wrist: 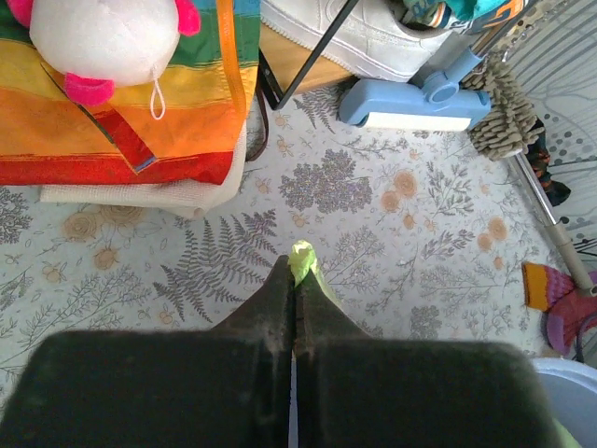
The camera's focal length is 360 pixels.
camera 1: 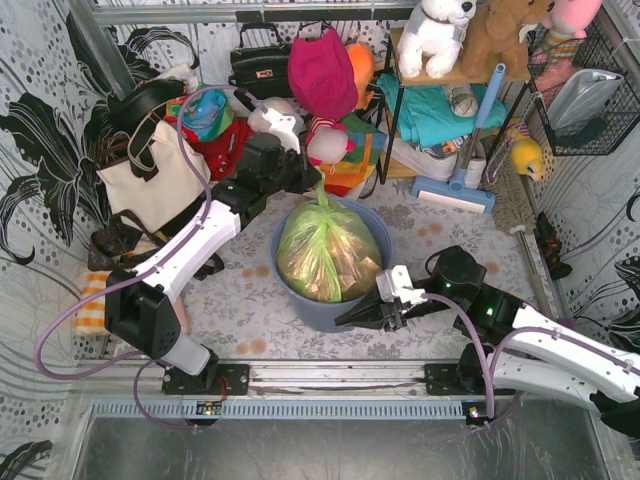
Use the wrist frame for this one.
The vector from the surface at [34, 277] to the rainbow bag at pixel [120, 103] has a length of 18 centimeters.
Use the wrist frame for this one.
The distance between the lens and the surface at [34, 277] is 32 centimeters.
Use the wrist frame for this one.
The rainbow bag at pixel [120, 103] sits 34 centimeters from the camera.
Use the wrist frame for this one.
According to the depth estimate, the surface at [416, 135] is 55 centimeters from the camera.
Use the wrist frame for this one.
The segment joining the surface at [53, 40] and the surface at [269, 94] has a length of 23 centimeters.
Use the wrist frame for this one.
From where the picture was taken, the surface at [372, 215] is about 48 centimeters away.
